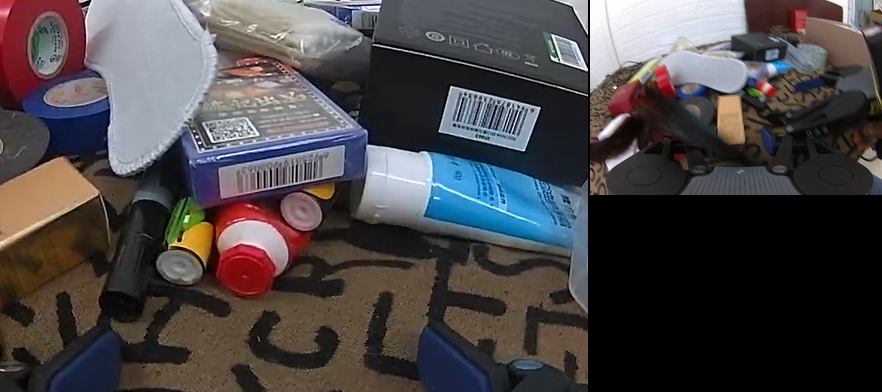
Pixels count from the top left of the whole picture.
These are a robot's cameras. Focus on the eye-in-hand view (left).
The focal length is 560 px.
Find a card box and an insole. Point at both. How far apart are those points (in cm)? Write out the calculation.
Card box: at (273, 140), depth: about 17.1 cm
Insole: at (146, 73), depth: about 22.2 cm
Gap across the image: about 6.3 cm
Depth gap = 22.2 - 17.1 = 5.1 cm
Straight-line distance = sqrt(gap across the image^2 + depth gap^2) = sqrt(6.3^2 + 5.1^2) = 8.1 cm
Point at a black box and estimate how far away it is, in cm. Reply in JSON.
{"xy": [482, 73], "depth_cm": 18.5}
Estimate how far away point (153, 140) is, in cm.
18.2
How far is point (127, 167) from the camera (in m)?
0.185
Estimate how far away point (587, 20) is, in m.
0.466
